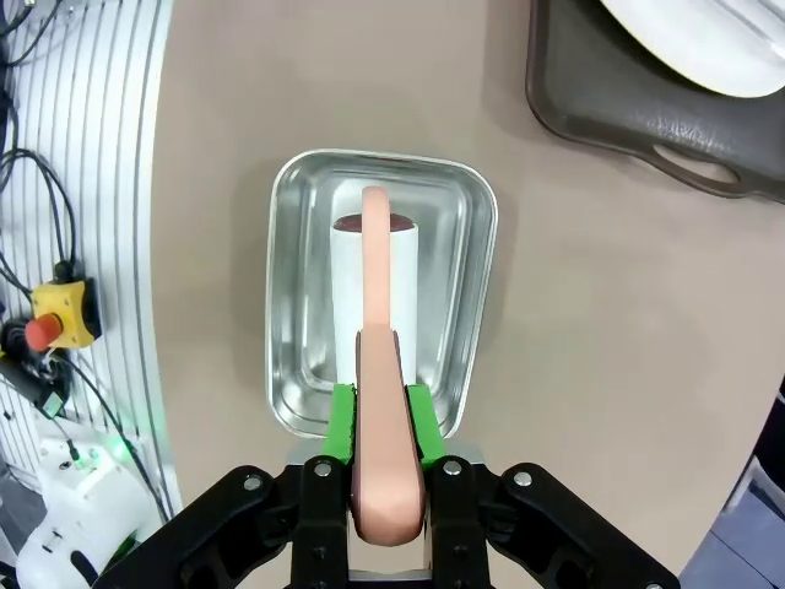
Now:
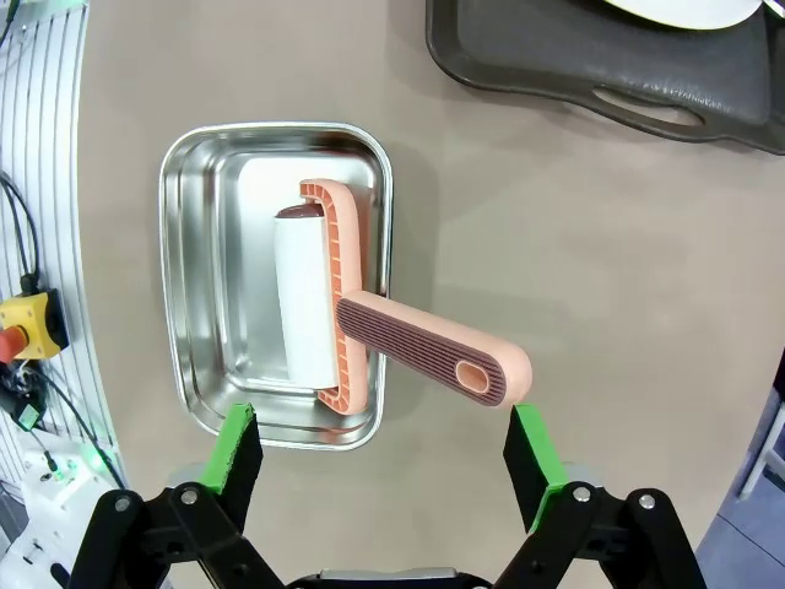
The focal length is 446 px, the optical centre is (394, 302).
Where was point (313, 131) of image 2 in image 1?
[427, 165]
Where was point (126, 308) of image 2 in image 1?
[198, 308]
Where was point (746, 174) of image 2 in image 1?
[765, 223]
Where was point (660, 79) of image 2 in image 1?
[705, 138]
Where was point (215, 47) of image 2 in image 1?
[314, 63]
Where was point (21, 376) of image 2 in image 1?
[47, 363]
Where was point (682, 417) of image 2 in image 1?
[694, 429]
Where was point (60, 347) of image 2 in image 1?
[94, 337]
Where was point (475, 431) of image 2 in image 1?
[522, 435]
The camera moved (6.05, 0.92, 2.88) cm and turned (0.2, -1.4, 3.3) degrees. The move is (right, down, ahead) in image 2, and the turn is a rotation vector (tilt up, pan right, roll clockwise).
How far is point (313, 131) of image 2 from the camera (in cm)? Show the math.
Match in image 1: (427, 165)
Lens distortion: too large to triangulate
Depth ≈ 21.1 cm
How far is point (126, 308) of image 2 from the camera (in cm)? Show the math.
Match in image 1: (198, 308)
Lens distortion: too large to triangulate
Depth ≈ 29.7 cm
